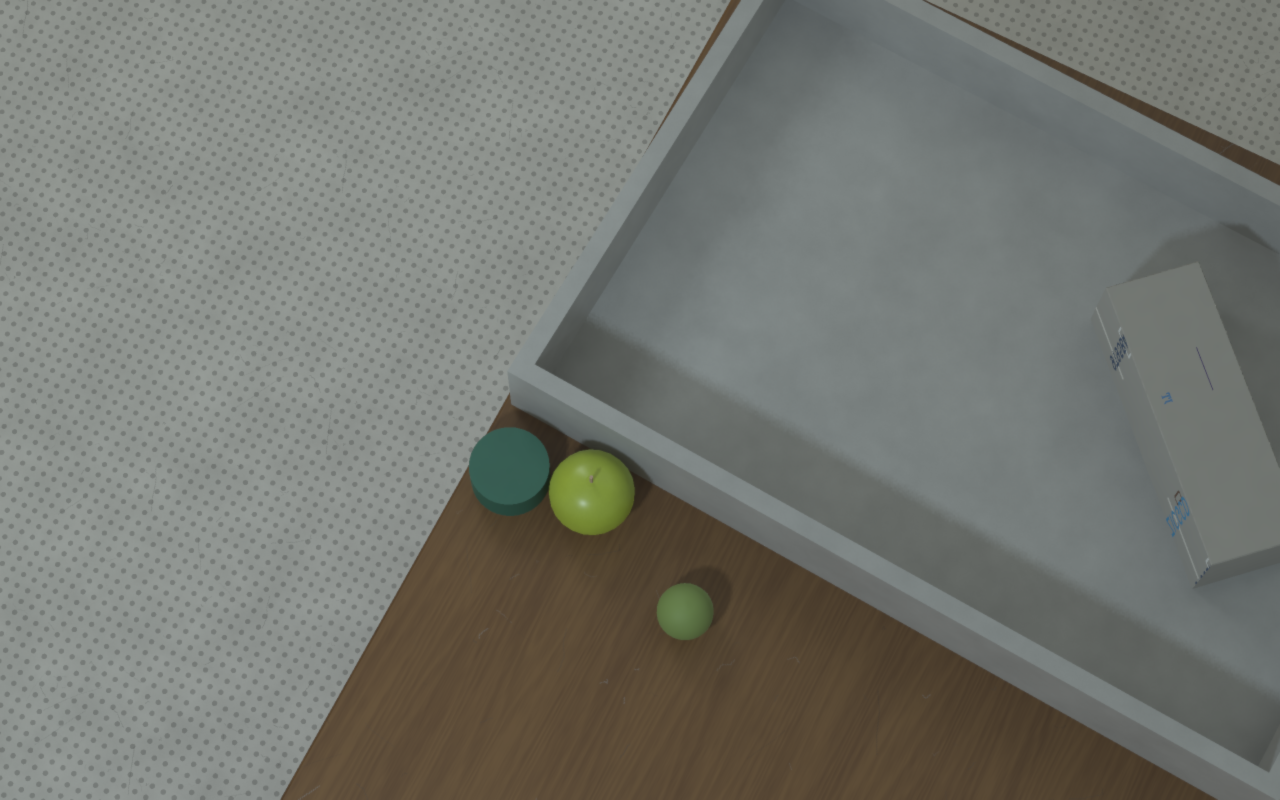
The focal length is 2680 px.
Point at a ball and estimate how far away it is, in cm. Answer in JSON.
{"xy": [685, 611], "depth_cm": 186.0}
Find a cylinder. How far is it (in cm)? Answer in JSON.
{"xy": [509, 471], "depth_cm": 190.1}
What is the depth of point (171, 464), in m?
2.635
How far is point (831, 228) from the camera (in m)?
1.989
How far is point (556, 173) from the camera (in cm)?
273.4
